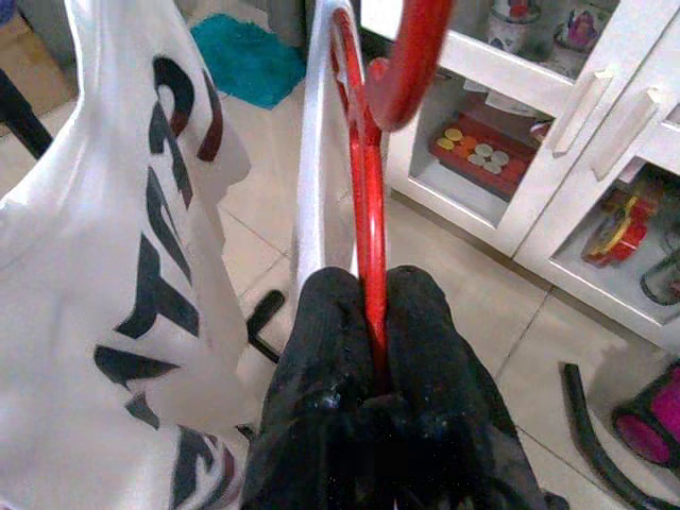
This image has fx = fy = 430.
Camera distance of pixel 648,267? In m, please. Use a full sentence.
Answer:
Along the camera's viewing axis, pixel 648,267 is 0.838 metres out.
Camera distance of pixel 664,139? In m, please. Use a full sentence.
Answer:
Along the camera's viewing axis, pixel 664,139 is 0.563 metres out.
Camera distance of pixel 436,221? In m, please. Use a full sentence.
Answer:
Along the camera's viewing axis, pixel 436,221 is 1.024 metres out.
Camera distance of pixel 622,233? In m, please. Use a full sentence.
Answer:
Along the camera's viewing axis, pixel 622,233 is 0.751 metres out.
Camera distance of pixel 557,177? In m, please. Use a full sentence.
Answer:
Along the camera's viewing axis, pixel 557,177 is 0.708 metres out.
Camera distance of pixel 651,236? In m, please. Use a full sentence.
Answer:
Along the camera's viewing axis, pixel 651,236 is 0.849 metres out.
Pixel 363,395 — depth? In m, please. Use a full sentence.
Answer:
Looking through the camera, pixel 363,395 is about 0.064 metres away.
